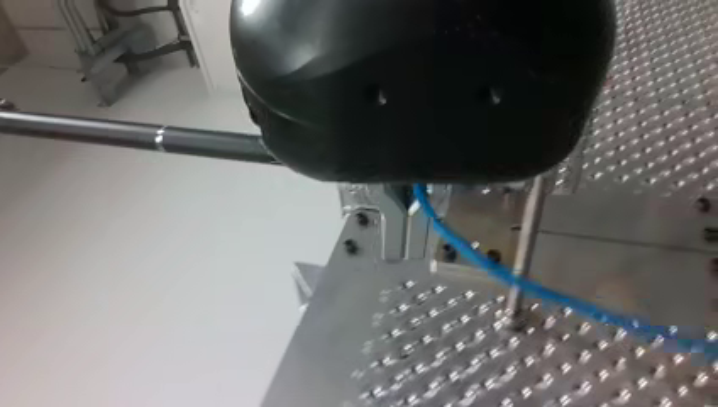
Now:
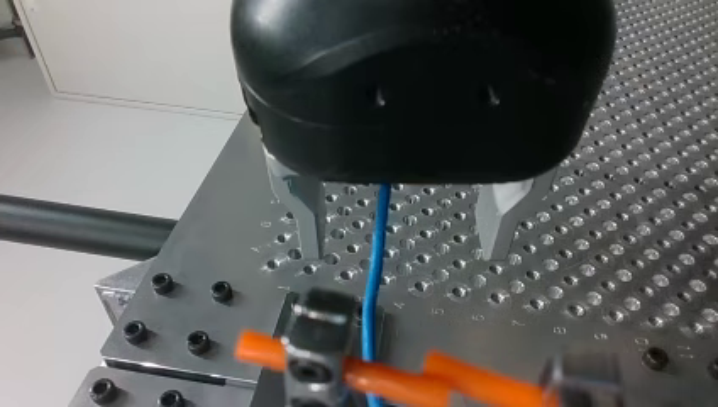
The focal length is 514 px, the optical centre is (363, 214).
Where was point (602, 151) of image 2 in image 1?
[683, 86]
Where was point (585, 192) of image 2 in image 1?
[666, 113]
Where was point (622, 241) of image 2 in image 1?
[691, 142]
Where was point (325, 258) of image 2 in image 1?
hidden
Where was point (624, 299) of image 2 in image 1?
[687, 174]
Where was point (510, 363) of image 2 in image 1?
[602, 207]
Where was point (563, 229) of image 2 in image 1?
[646, 137]
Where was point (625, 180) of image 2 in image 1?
[699, 104]
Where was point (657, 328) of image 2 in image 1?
[709, 189]
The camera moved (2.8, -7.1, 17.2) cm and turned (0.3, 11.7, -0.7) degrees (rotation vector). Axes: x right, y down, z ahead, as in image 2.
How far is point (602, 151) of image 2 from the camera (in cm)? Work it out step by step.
Match in image 1: (683, 86)
Lens distortion: small
With the camera's turn undone = (683, 86) rotated by (-0.3, -11.7, 0.7) degrees = (553, 104)
Disparity in x = 553 - 602 = -49 px
Pixels from centre = 553 - 363 = 190 px
Depth = (focal length · move right - pixels from centre · move ahead) / disparity = (514 · 2.8 - 190 · 17.2) / (-49) = (1439.2 - 3268) / (-49) = -1828.8 / (-49) = 37.3 cm
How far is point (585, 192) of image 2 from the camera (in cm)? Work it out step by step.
Match in image 1: (666, 113)
Lens distortion: small
With the camera's turn undone = (666, 113) rotated by (-0.3, -11.7, 0.7) degrees = (539, 128)
Disparity in y = 128 - 192 = -64 px
Pixels from centre = 128 - 214 = -86 px
Depth = (focal length · move down - pixels from centre · move ahead) / disparity = (514 · (-7.1) - (-86) · 17.2) / (-64) = (-3649.4 - (-1479.2)) / (-64) = -2170.2 / (-64) = 33.9 cm
